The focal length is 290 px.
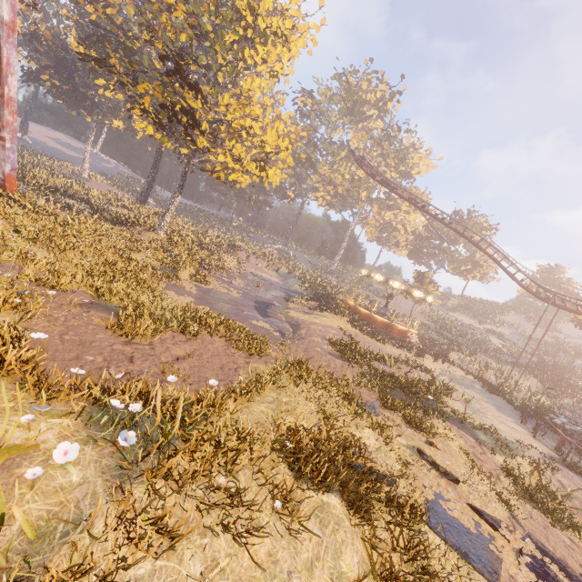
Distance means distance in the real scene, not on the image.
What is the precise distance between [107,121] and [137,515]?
207 ft

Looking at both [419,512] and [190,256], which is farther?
[190,256]

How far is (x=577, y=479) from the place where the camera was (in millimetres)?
11289

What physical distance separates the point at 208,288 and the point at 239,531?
16089 mm

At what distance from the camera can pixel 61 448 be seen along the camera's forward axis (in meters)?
3.46

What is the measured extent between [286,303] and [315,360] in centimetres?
1319

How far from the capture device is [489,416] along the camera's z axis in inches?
595

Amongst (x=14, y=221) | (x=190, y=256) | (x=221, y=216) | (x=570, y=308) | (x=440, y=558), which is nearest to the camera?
(x=440, y=558)

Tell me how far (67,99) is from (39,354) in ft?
200

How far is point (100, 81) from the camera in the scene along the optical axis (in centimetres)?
3325

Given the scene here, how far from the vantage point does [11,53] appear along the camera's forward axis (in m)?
13.9

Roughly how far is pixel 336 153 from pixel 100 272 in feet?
189

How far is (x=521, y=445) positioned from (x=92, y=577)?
1574cm

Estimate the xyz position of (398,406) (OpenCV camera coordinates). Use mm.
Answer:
(4178, 4460, 11281)

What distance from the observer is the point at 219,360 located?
914 cm

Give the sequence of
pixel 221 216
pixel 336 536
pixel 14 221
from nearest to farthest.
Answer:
1. pixel 336 536
2. pixel 14 221
3. pixel 221 216

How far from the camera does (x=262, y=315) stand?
717 inches

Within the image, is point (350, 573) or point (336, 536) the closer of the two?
point (350, 573)

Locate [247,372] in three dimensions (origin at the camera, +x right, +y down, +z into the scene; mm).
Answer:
(-1309, 2467, 8820)

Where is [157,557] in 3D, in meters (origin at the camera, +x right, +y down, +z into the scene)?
(-1.47, 2.94, 3.21)

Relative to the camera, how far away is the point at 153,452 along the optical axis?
4070mm

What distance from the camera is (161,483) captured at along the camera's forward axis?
158 inches

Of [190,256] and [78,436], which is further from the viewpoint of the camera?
[190,256]
